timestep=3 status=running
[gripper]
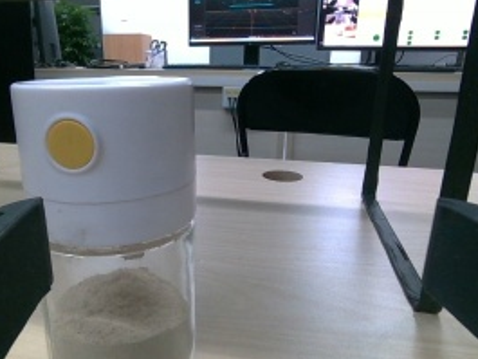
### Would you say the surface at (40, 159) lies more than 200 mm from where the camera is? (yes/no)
No

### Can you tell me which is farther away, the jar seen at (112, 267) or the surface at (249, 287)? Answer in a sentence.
The surface at (249, 287), it's more distant.

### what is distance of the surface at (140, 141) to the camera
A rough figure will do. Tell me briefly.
Close to 118 mm.

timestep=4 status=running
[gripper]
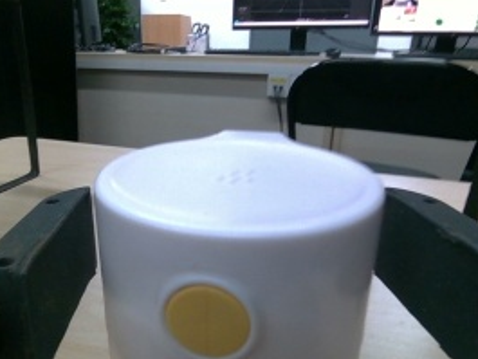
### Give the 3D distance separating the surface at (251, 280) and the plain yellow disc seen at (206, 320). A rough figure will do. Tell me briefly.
Just about 10 mm.

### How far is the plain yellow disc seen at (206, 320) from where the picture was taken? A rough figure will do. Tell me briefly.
Close to 63 mm.

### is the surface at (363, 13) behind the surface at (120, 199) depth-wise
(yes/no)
Yes

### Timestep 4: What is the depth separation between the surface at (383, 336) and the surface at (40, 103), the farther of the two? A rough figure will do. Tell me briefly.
Estimated 1191 mm.

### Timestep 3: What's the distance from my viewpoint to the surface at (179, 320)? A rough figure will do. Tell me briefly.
Depth: 153 mm.

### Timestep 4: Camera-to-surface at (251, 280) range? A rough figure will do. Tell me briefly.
Approximately 61 mm.

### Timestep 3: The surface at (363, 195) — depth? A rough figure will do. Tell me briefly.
About 453 mm from the camera.

